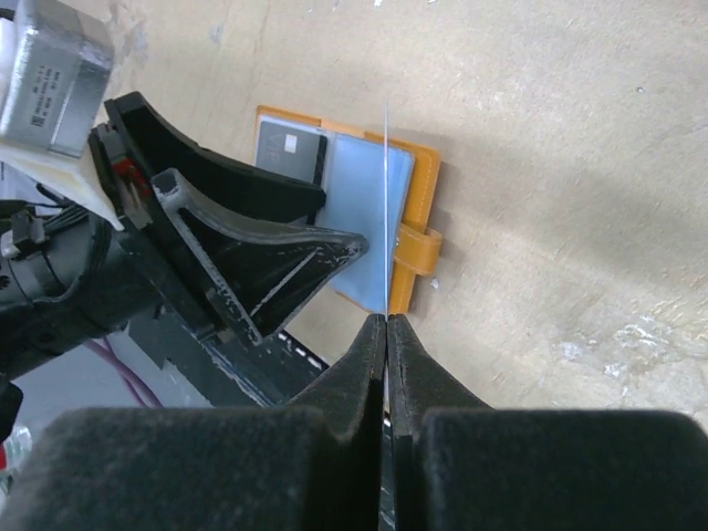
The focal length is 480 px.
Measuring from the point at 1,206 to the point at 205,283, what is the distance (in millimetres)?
276

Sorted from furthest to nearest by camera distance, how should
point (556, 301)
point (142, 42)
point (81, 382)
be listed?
point (81, 382), point (142, 42), point (556, 301)

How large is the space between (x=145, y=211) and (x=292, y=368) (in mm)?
193

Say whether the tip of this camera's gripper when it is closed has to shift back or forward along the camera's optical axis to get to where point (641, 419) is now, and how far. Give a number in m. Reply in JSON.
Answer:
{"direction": "back", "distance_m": 0.117}

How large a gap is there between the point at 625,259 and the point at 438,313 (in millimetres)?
105

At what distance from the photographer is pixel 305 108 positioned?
31.9cm

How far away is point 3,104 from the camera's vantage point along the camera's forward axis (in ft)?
0.527

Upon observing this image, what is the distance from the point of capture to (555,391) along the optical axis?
237 millimetres

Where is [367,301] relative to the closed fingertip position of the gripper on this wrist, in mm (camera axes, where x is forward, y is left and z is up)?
(143, 1, -4)

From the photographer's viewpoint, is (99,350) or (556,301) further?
(99,350)

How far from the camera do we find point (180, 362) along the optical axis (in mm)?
453

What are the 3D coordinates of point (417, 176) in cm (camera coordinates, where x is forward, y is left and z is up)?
(25.1, -3.4, 4.7)

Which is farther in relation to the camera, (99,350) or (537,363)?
(99,350)

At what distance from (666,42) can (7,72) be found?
23.9cm

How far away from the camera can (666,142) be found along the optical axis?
0.192 m

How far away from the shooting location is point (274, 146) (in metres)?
0.326

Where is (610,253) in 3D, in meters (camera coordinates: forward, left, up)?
(0.212, -0.118, 0.005)

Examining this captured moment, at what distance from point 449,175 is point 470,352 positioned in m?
0.099

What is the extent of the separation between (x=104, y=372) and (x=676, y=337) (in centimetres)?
56.1

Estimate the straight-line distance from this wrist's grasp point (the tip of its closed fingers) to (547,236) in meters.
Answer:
0.121

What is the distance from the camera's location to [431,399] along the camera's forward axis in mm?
80

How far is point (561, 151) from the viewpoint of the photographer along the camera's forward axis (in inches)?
8.64

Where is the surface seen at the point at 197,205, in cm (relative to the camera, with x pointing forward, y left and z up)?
(19.5, 6.1, 2.4)

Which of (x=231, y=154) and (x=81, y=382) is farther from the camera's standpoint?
(x=81, y=382)

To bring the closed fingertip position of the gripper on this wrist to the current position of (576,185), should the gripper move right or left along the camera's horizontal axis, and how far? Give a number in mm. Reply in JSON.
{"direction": "right", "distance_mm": 94}

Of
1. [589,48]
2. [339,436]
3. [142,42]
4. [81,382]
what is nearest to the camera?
[339,436]

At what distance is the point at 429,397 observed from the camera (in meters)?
0.081
